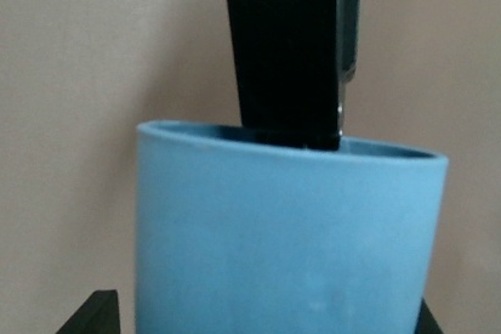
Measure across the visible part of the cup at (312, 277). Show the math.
True span ~ 7.3 cm
Opposite edges: (137, 274), (425, 280)
Span in pixels = sqrt((425 - 137)**2 + (280 - 274)**2) = 288 px
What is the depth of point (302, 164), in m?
0.10
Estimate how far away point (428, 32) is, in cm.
55.4
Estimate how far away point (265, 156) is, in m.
0.10
